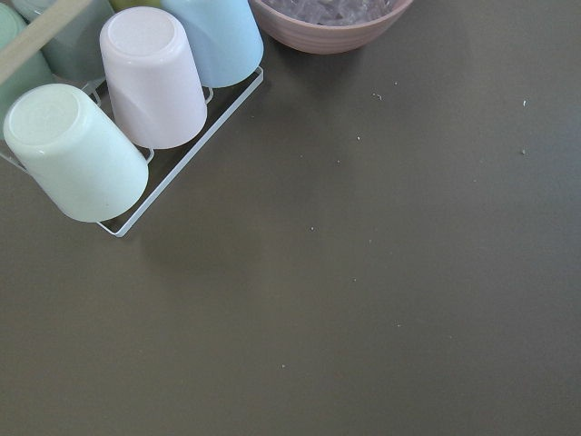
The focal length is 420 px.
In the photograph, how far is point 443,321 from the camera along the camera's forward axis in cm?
41.2

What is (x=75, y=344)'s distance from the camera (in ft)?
1.265

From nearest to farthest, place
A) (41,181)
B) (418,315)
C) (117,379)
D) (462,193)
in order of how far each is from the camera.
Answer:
(41,181)
(117,379)
(418,315)
(462,193)

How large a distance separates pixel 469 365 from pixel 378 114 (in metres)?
0.270

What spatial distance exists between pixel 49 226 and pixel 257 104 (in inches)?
9.50

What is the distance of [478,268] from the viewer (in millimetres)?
426

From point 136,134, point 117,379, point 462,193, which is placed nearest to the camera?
point 136,134

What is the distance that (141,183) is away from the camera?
0.327m

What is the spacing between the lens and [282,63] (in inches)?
18.34

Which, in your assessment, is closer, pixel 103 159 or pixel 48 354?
pixel 103 159

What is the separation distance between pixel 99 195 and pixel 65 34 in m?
0.122

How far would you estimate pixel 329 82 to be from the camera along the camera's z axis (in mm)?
464

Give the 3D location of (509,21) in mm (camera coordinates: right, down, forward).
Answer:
(258, -235, 497)

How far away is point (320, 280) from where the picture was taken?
413 mm

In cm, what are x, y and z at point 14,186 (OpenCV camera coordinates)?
(-27.2, -3.3, 41.5)

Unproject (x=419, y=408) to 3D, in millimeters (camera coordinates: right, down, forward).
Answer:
(120, 174, 392)

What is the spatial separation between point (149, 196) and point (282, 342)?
0.192 meters

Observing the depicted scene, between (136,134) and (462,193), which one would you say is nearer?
(136,134)

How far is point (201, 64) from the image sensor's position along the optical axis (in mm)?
335

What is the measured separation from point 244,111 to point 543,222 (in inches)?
13.20

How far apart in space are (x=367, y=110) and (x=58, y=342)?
1.254 ft

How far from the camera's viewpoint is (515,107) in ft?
1.544

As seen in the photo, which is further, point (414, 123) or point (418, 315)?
point (414, 123)
